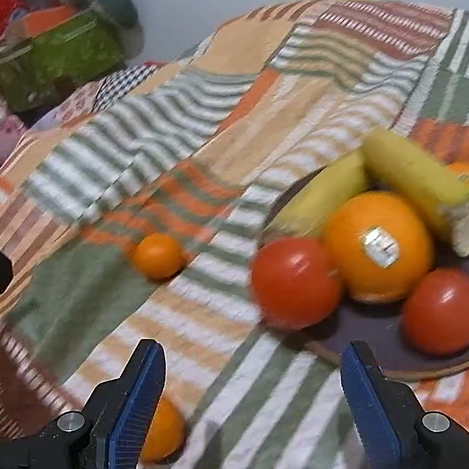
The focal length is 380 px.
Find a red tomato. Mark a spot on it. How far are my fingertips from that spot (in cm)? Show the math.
Where the fingertips would meet: pixel (253, 362), depth ≈ 12.9 cm
Red tomato: pixel (296, 287), depth ≈ 18.2 cm
Ahead = object depth − fingertip depth = 18.2 − 12.9 = 5.3 cm
Right of the fingertips ≈ 2.1 cm
Down from the fingertips ≈ -2.3 cm
Straight-line distance = √(ahead² + right² + down²) = √(5.3² + 2.1² + (-2.3)²) = 6.1 cm
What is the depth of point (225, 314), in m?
0.235
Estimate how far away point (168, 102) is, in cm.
41.3
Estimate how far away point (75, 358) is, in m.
0.220
